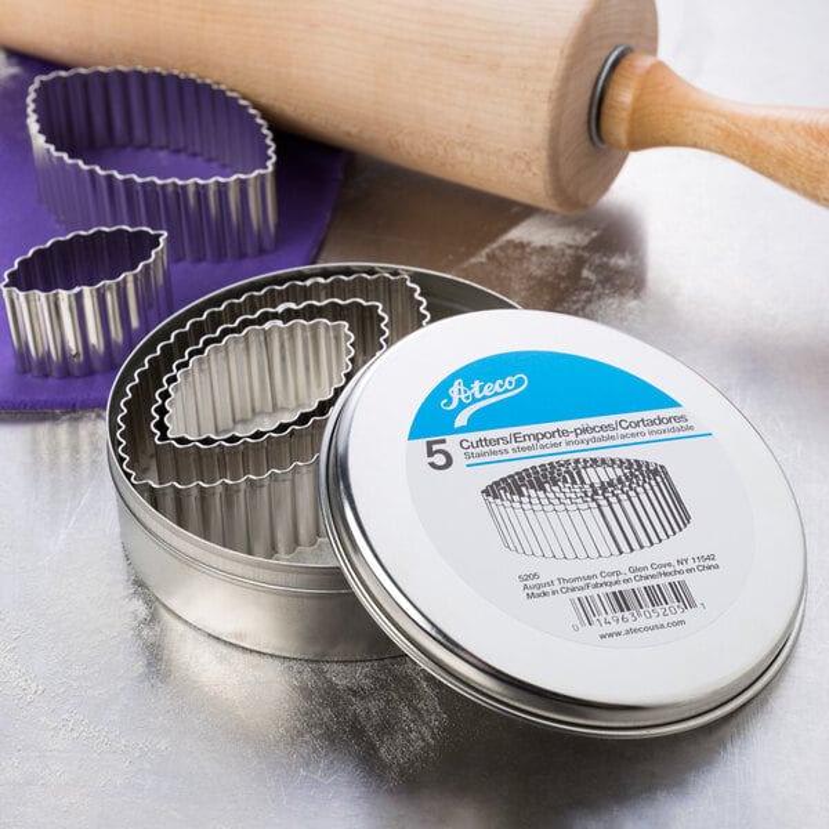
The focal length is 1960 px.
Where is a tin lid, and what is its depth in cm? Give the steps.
Pixel: (565, 522)
Opposite edges: (341, 398), (789, 647)
Size in the image = sqrt((789 - 341)**2 + (647 - 398)**2) = 513 px
Real size ~ 11.4 cm
Distance from the camera = focal length * real size / size in the image = 1960 * 11.4 / 513 = 43.6 cm
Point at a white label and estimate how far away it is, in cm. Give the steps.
Pixel: (578, 498)
Opposite edges: (420, 409), (738, 589)
Size in the image = sqrt((738 - 420)**2 + (589 - 409)**2) = 365 px
Real size ~ 8.2 cm
Distance from the camera = focal length * real size / size in the image = 1960 * 8.2 / 365 = 44.0 cm
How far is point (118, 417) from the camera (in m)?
0.480
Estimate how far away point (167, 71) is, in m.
0.609
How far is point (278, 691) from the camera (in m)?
0.452
